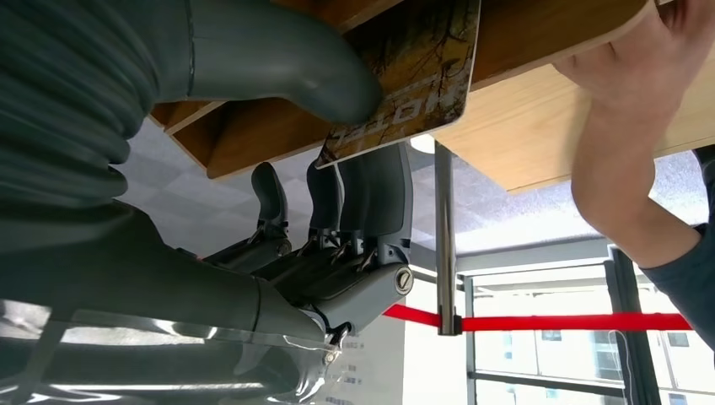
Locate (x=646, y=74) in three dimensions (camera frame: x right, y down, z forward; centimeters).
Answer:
(19.0, -8.7, 23.6)

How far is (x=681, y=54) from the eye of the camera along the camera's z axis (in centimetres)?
22.7

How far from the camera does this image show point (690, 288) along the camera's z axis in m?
0.428

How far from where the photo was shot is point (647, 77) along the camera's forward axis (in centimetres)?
23.8

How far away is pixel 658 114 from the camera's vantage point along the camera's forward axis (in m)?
0.276

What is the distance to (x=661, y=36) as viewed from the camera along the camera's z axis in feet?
0.690

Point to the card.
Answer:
[412,76]

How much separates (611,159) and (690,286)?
22.0cm

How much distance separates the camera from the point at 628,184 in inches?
14.67

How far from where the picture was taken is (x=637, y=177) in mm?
363

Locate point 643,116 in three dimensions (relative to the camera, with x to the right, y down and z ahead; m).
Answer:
(0.226, -0.071, 0.282)

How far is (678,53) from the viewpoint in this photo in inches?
8.86
